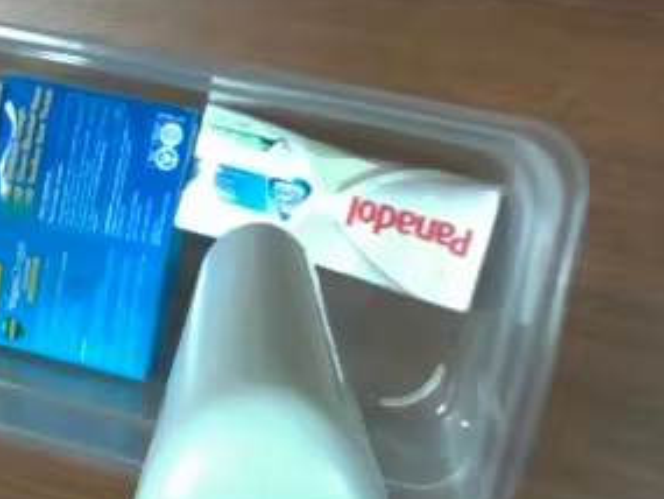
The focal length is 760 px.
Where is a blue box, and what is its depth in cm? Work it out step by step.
Position in the image: (92, 152)
Endpoints: (59, 359), (101, 95)
Size in the image = √((101 − 59)² + (359 − 95)²) = 267 px
Actual size ≈ 10.8 cm
Depth = focal length × actual size ÷ size in the image = 760 × 10.8 ÷ 267 = 30.7 cm
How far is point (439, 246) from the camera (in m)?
0.283
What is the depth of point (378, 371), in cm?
32.6
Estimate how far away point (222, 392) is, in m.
0.083
